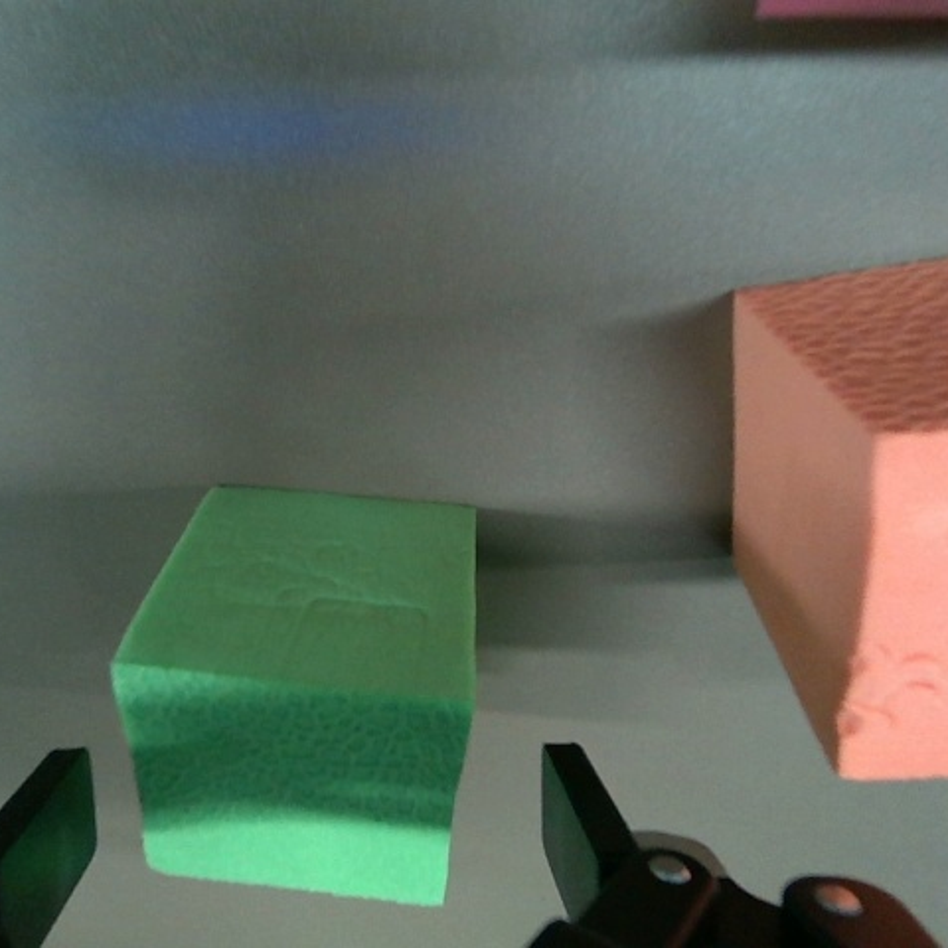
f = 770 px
**Question:** Which way, and how far, should the hand shift sideways to be centered on the orange block located at x=887, y=526? [centimetres] Digits only. Use signs: + is right.
**Answer:** 7.5

**Question:** how much up/down does the arm need to go, in the tool frame, to face the orange block located at x=887, y=526 straight on
[centimetres] Digits only. Positive means down.
**Answer:** -6.1

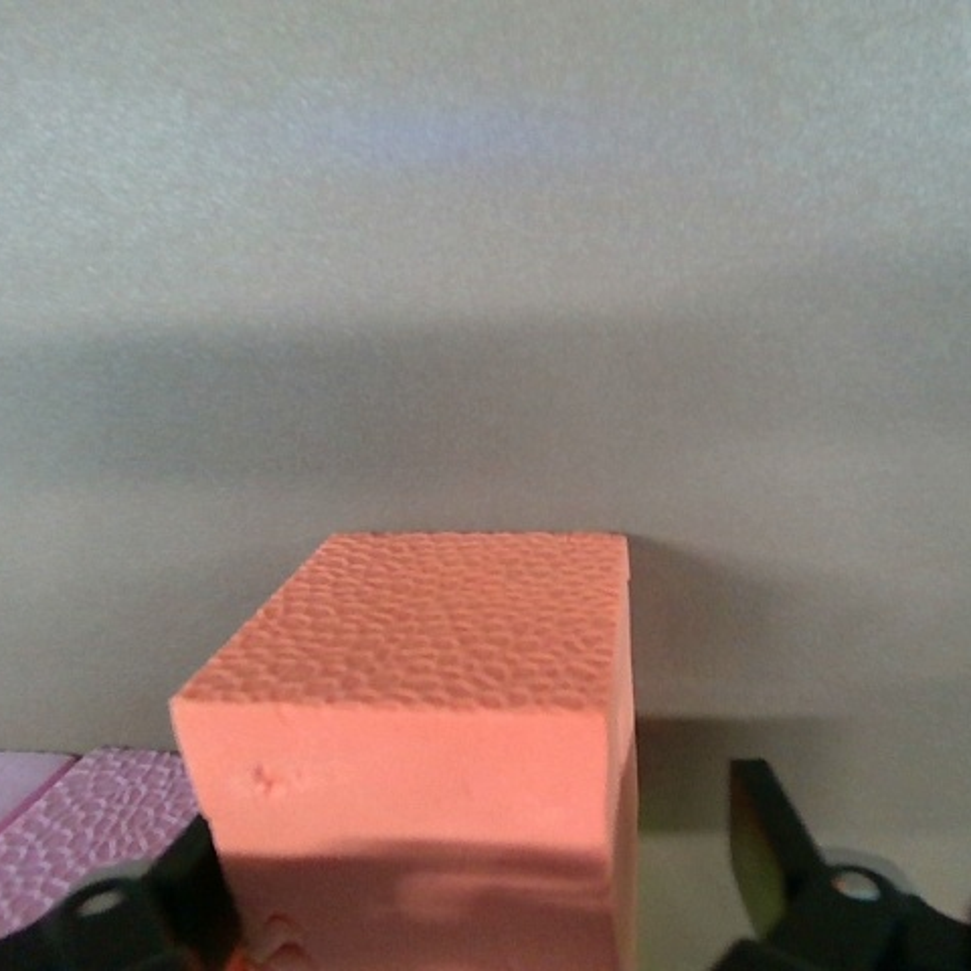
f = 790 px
**Question:** Which way, and how far, should the hand shift sideways to be centered on the pink blocks located at x=29, y=810? [centimetres] Digits only. Count right as positive.
**Answer:** -10.2

**Question:** how much up/down does the arm need to go, in the tool frame, to face the pink blocks located at x=29, y=810 straight on
[centimetres] Digits only. Count down as positive.
**Answer:** 0.9

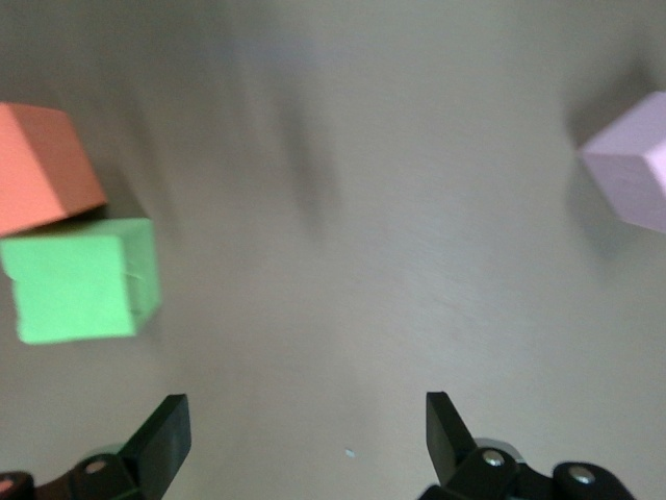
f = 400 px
**Question:** Which way, and how far, should the hand shift sideways to be centered on the orange block located at x=47, y=166? [centimetres] Digits only. Count right as positive.
**Answer:** -13.7

**Question:** how much up/down does the arm need to go, in the tool frame, to face the orange block located at x=47, y=166 straight on
[centimetres] Digits only. Positive means down.
**Answer:** -9.8

